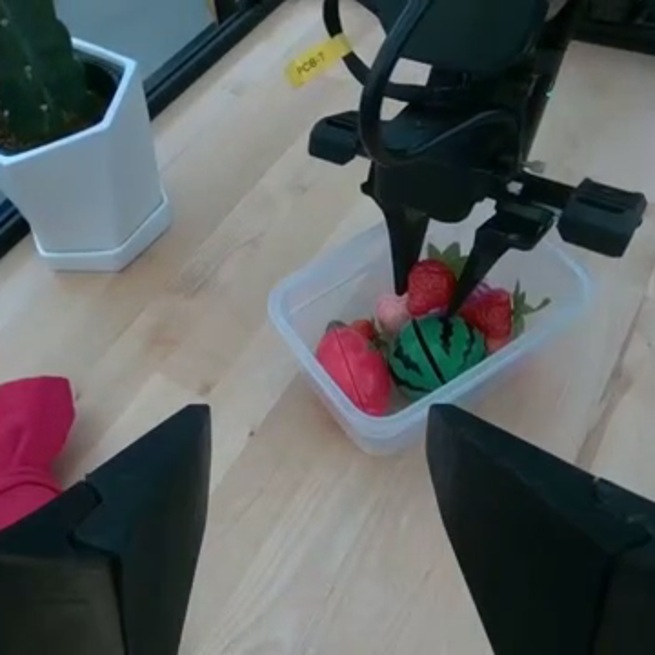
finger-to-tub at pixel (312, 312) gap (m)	0.277
